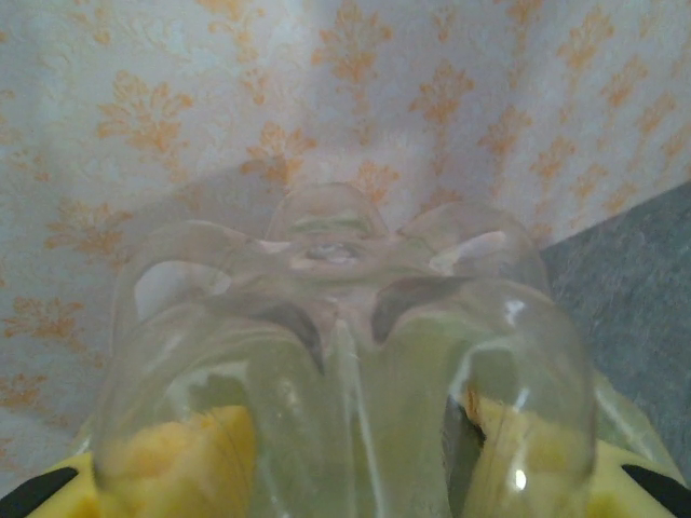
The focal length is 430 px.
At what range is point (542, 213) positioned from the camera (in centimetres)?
51.9

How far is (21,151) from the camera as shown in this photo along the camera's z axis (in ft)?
0.806

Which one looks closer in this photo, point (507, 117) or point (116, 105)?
point (116, 105)

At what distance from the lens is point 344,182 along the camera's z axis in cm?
36.2

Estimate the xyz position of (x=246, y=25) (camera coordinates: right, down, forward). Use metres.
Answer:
(-0.055, -0.139, 0.249)

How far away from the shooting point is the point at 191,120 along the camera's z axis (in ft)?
0.898

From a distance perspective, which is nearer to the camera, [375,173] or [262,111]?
[262,111]

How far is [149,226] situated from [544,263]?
484 millimetres

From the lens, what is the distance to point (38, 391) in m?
0.377

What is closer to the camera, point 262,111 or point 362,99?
point 262,111

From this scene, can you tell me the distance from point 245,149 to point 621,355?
0.455 metres

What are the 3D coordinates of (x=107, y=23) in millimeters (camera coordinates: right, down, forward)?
(-123, -125, 222)

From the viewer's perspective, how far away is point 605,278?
53.4 centimetres

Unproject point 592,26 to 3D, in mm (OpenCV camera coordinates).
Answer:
(213, -198, 356)

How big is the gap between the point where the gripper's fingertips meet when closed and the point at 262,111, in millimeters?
245

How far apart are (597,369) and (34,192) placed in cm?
54.1

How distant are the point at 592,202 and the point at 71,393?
2.080 feet

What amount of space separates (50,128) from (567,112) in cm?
43.5

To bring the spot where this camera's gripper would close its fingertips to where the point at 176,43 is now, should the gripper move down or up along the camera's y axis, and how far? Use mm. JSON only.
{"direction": "up", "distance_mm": 159}

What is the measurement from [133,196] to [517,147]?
35.2cm

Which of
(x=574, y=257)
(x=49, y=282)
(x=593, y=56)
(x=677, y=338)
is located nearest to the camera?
(x=49, y=282)

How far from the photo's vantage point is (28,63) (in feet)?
0.721

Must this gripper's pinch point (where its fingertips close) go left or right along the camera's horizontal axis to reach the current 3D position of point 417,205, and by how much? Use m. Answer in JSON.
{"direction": "right", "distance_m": 0.074}

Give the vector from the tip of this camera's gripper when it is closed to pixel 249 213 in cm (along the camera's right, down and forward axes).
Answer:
(-7.4, -7.2, 24.9)

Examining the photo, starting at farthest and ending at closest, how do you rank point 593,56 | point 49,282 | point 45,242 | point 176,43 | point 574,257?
1. point 574,257
2. point 593,56
3. point 49,282
4. point 45,242
5. point 176,43

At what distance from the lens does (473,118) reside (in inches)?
14.62

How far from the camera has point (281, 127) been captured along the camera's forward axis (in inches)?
11.96
